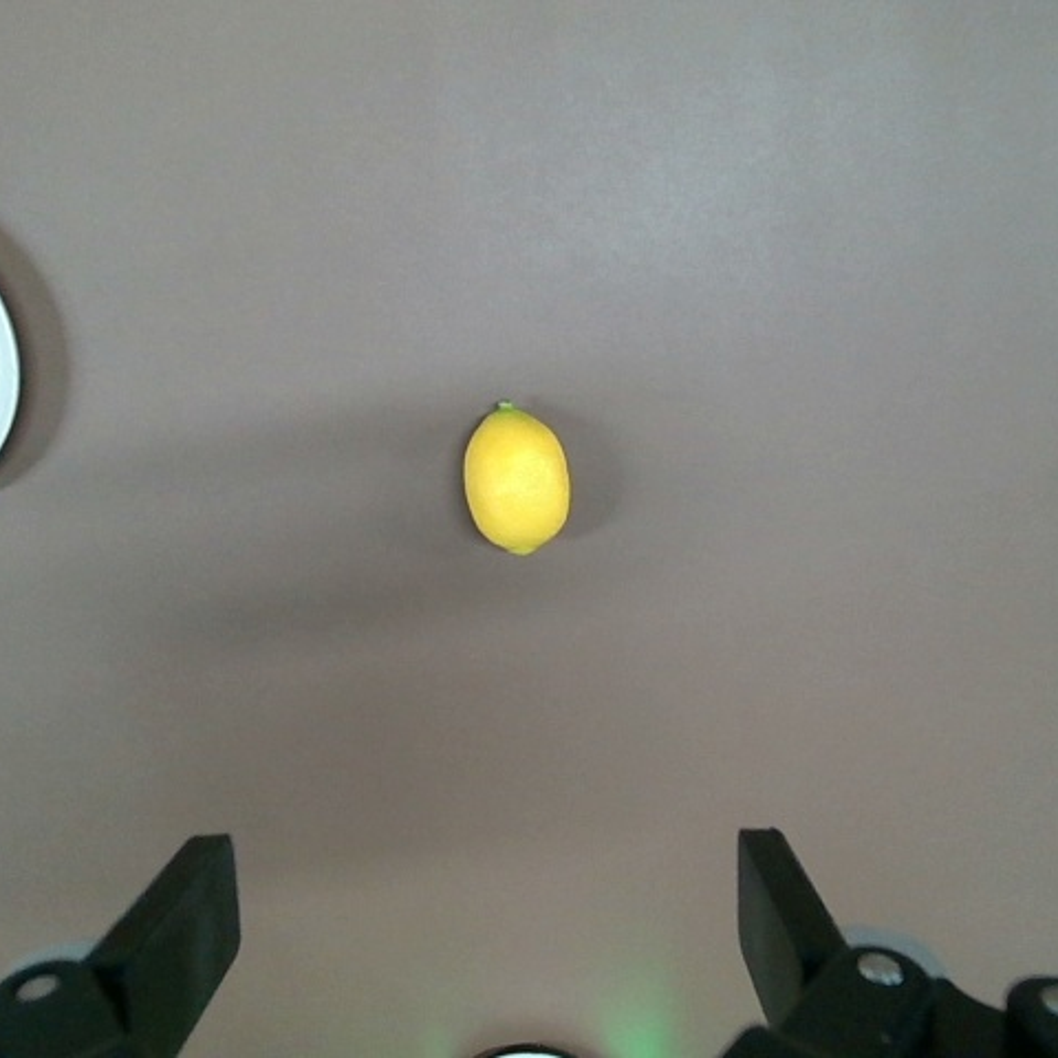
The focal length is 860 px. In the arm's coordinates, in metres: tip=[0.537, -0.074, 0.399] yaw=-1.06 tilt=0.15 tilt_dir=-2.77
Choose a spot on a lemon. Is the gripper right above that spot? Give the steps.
Lemon: at (514, 481)
Going straight down, the gripper lands at: (532, 481)
Error right in the picture ≈ -0.010 m
Error up in the picture ≈ 0.000 m
Picture right, in the arm's axes = (cos(yaw), sin(yaw)) = (cos(-1.06), sin(-1.06)) = (0.489, -0.872)
Picture up, in the arm's axes = (-sin(yaw), cos(yaw)) = (0.872, 0.489)
Move = error right × picture right + error up × picture up = -0.010 × (0.489, -0.872) + 0.000 × (0.872, 0.489) = (-0.005, 0.009) m
Goal = tip + move = (0.537, -0.074) + (-0.005, 0.009) = (0.532, -0.065) m
Distance to move = √((-0.005)² + 0.009²) = 0.010 m
Lined up (within 0.02 m)? 0.010 < 0.02, so yes
